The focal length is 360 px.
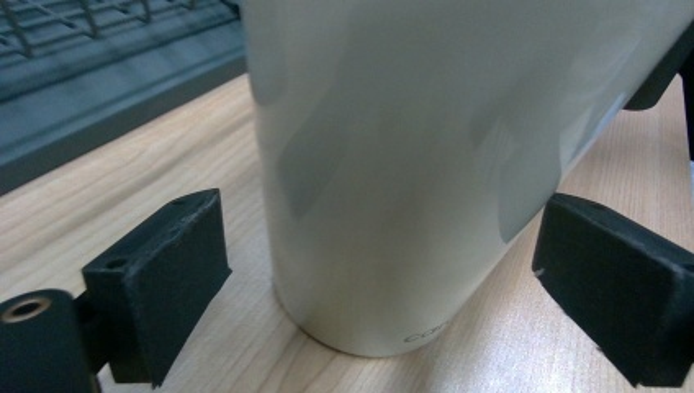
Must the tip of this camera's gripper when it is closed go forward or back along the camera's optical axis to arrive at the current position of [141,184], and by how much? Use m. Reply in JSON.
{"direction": "forward", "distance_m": 0.054}

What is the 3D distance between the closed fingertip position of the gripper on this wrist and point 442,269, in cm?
3.0

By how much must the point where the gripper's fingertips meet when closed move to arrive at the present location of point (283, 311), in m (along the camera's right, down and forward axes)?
(-0.033, 0.035, 0.019)

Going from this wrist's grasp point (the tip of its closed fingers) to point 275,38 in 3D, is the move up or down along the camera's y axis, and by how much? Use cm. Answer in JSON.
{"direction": "up", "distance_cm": 3.6}

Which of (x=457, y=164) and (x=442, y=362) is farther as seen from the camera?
(x=442, y=362)

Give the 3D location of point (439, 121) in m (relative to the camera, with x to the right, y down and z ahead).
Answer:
(0.016, -0.013, 0.060)

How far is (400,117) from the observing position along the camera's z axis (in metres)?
0.061

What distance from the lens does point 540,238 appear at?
8.8cm

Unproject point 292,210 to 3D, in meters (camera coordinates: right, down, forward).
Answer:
(-0.014, 0.003, 0.090)

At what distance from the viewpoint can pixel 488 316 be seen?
13.8cm

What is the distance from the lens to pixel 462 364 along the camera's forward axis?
12.5cm

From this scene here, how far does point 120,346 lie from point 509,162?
0.078m

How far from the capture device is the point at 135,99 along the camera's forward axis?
185mm

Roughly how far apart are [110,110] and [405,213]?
0.173 metres

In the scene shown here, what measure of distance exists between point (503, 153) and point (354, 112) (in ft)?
0.092

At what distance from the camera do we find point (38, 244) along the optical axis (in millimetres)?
141

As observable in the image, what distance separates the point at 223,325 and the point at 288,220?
5.9 cm

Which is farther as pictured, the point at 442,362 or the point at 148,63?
the point at 148,63

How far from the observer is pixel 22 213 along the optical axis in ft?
0.491

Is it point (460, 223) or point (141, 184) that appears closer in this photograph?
point (460, 223)

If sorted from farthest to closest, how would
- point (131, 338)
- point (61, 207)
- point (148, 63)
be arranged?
point (148, 63), point (61, 207), point (131, 338)

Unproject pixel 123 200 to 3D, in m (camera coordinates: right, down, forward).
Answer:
(-0.101, 0.002, 0.160)

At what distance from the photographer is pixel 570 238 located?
7.9 centimetres

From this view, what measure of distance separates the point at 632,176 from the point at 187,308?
0.798 feet

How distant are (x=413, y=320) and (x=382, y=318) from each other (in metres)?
0.010

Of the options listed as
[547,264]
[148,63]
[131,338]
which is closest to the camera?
[131,338]

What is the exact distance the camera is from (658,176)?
209 millimetres
